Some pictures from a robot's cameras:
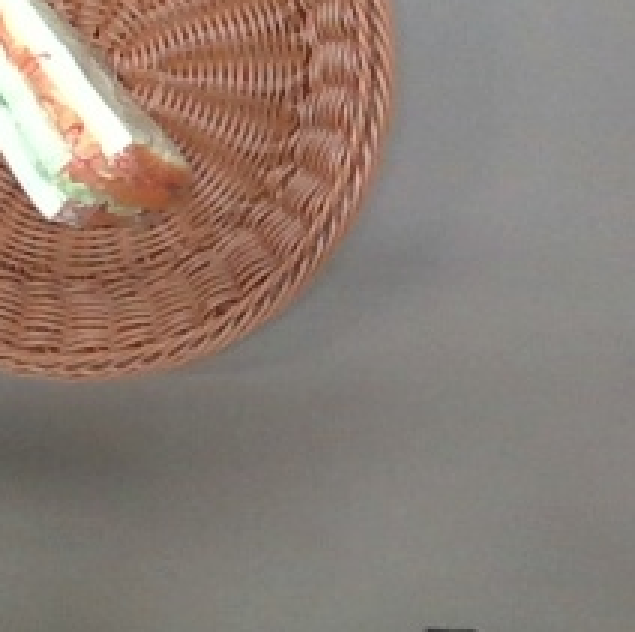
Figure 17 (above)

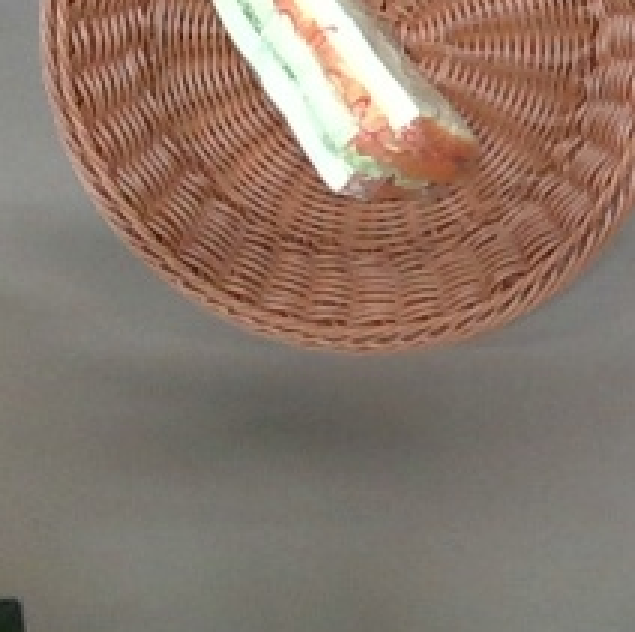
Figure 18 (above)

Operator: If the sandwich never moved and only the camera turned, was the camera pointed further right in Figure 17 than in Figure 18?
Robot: yes
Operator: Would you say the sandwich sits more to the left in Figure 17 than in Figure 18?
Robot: yes
